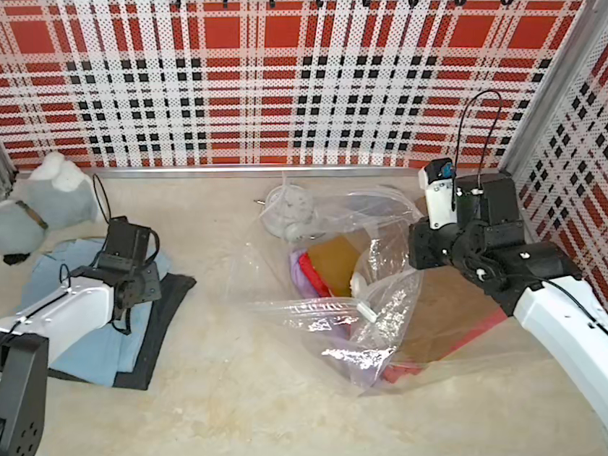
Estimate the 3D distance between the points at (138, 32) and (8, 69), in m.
0.28
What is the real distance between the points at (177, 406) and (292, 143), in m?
0.66
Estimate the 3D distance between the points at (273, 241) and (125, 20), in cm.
51.9
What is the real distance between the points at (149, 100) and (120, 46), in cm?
13.8
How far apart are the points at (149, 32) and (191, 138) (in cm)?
28.7
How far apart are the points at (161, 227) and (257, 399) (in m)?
0.42
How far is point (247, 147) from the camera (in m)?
1.27
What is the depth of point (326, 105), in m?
1.17
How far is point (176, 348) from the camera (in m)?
0.96
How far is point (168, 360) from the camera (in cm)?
94.2
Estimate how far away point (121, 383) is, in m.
0.88
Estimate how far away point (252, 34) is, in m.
1.02
